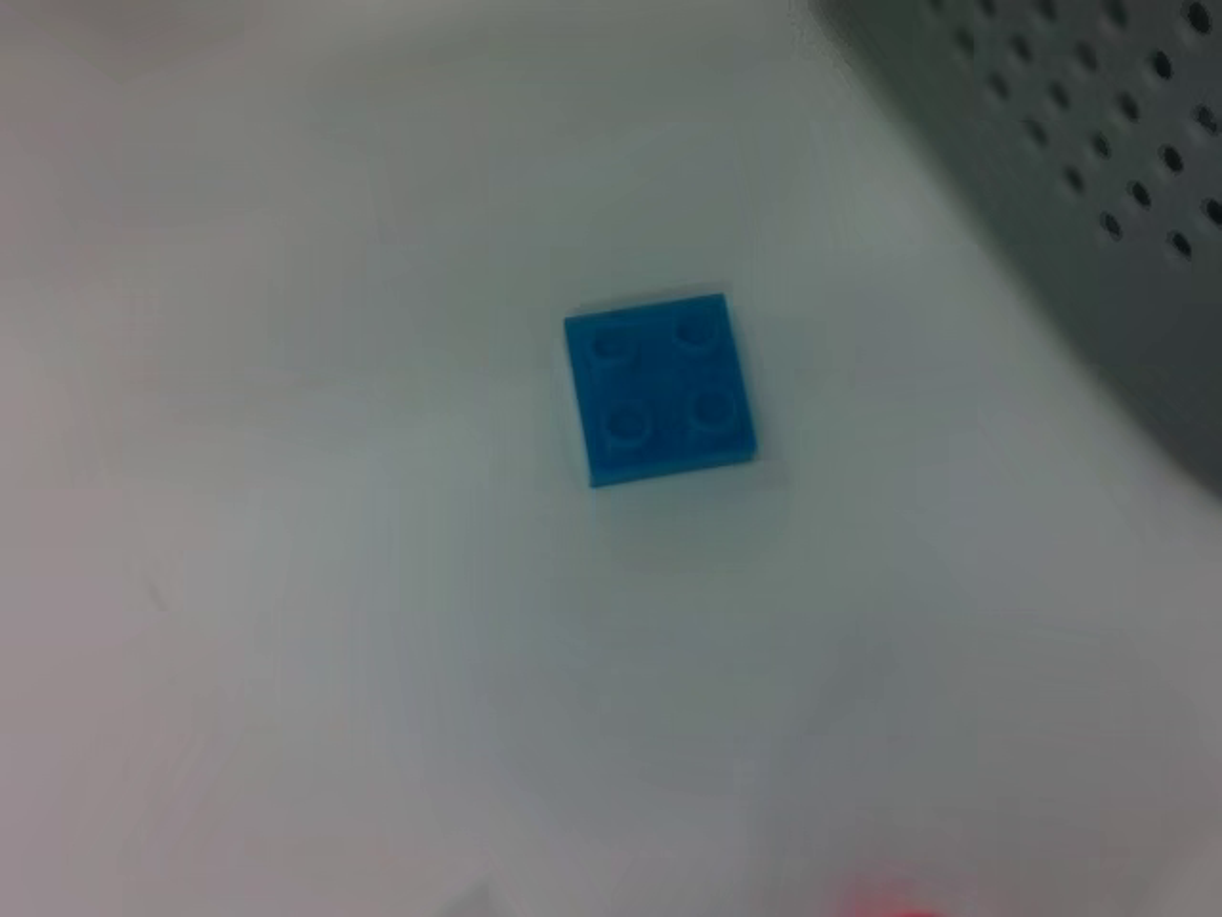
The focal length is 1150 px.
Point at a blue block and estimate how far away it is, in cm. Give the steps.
Location: (659, 386)
Edge pixels: (646, 305), (675, 473)
Size in pixels = sqrt((675 - 646)**2 + (473 - 305)**2) = 170 px
True size ~ 3.3 cm
Depth = focal length * true size / size in pixels = 1150 * 3.3 / 170 = 22.3 cm
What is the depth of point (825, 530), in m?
0.217
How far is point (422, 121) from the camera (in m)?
0.239
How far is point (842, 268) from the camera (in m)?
0.233
